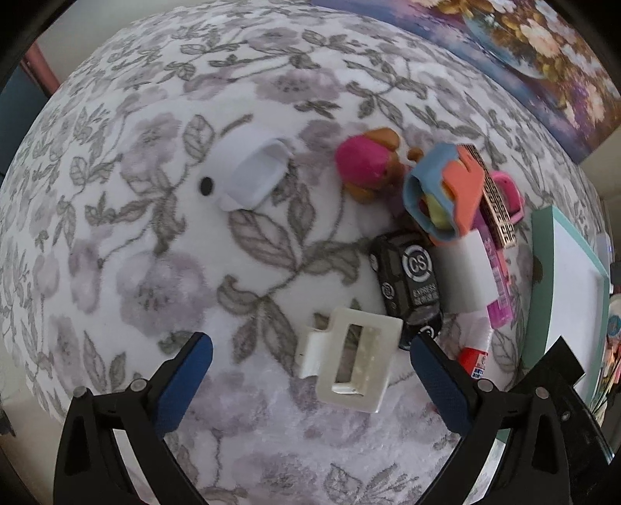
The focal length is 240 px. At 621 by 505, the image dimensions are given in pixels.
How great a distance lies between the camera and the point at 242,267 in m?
0.14

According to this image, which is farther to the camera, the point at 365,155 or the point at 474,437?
the point at 365,155

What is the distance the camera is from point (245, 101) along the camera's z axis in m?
0.16

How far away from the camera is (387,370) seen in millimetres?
109

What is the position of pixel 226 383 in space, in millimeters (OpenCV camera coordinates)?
(-50, 71, 125)

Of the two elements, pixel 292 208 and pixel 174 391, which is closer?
pixel 174 391

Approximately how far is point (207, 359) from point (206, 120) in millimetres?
172

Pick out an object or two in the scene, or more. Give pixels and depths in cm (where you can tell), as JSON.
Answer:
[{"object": "red-and-white tube", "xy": [475, 349], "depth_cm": 12.5}, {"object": "white plastic clip", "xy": [351, 365]}]

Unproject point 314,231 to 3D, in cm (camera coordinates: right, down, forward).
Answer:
(0.3, -2.1, 14.4)

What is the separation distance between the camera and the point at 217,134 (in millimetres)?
150

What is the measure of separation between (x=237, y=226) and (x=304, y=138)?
0.08 m

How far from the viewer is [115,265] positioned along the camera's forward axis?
12.9cm

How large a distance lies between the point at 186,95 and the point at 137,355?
8.59 inches

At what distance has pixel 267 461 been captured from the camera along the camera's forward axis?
11.8cm

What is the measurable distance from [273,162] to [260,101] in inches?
2.87

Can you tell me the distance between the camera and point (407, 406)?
0.430 ft

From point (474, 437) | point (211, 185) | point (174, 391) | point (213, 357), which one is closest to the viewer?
point (474, 437)

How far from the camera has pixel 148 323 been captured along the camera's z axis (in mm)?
126
